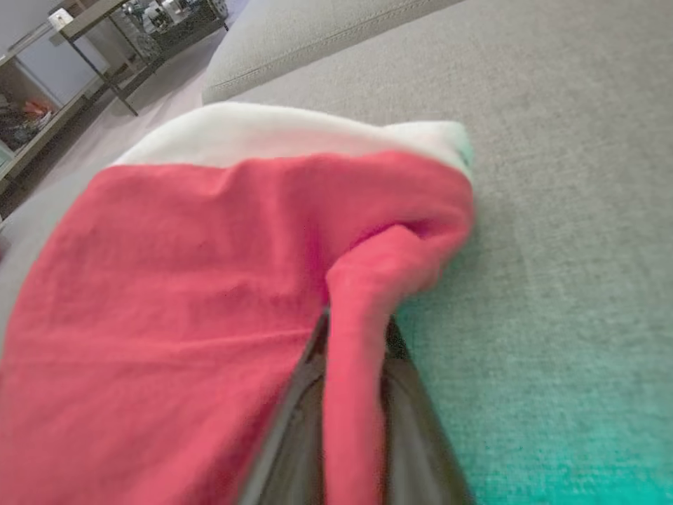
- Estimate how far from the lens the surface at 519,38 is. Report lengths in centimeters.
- The surface at 519,38 sits about 17.5 cm away.
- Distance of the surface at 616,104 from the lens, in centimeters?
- 12.1 cm.
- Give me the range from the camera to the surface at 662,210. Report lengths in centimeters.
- Somewhere near 9.2 cm.
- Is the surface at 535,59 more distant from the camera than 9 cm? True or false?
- true
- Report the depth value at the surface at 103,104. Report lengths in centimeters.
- Roughly 231.2 cm from the viewpoint.
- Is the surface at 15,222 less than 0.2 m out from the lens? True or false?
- false
